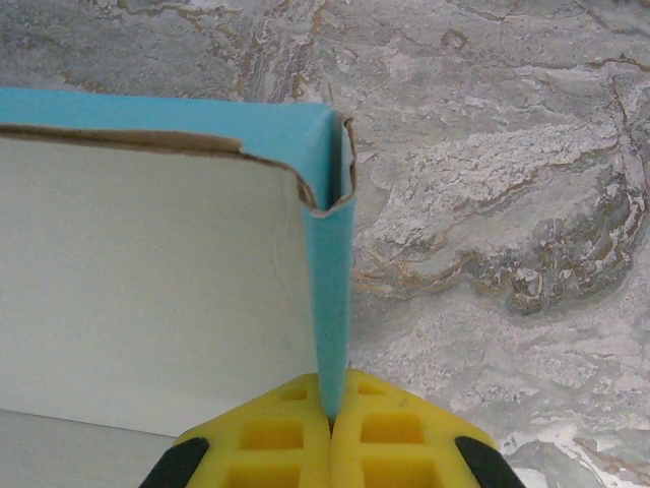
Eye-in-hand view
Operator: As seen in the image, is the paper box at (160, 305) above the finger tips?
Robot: Yes
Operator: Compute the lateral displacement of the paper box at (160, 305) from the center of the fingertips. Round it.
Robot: Left 0.06 meters
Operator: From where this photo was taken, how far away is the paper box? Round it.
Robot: 0.13 meters
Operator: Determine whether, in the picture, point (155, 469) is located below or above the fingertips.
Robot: Below
